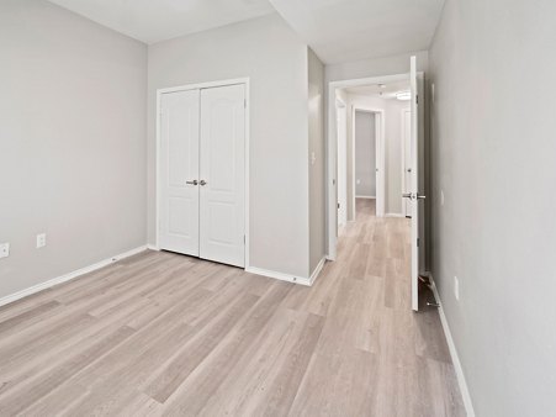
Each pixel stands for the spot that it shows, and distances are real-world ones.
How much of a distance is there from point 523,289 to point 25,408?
2.19 m

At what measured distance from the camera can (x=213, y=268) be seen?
344cm

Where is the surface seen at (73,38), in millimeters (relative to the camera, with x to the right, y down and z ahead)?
(-2117, -1749, 2854)

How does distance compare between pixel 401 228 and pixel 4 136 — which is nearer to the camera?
pixel 4 136

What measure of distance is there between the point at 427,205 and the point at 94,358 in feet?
11.4

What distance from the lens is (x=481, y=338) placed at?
4.66ft

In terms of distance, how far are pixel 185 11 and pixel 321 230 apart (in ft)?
9.20

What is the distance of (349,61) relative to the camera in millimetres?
3502

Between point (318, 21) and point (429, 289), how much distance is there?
2.69m

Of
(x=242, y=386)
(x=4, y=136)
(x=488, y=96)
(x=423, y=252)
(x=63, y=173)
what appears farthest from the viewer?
(x=423, y=252)

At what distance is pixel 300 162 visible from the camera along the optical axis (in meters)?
3.11

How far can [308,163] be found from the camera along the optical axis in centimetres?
311

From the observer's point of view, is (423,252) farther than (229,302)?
Yes

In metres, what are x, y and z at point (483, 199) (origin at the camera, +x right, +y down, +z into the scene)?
(0.87, -0.04, 1.41)

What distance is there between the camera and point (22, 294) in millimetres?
2516

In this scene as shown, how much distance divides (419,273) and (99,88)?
162 inches

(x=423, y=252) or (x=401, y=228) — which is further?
(x=401, y=228)

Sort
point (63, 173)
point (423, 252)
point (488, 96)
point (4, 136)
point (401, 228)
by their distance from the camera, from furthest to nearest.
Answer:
point (401, 228), point (423, 252), point (63, 173), point (4, 136), point (488, 96)

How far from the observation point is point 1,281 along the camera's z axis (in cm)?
237

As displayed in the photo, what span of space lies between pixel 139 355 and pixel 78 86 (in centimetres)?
277

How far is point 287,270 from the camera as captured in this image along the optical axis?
3.22m

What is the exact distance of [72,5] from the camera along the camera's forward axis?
274 cm

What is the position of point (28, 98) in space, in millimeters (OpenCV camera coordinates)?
(-2297, -1017, 2499)
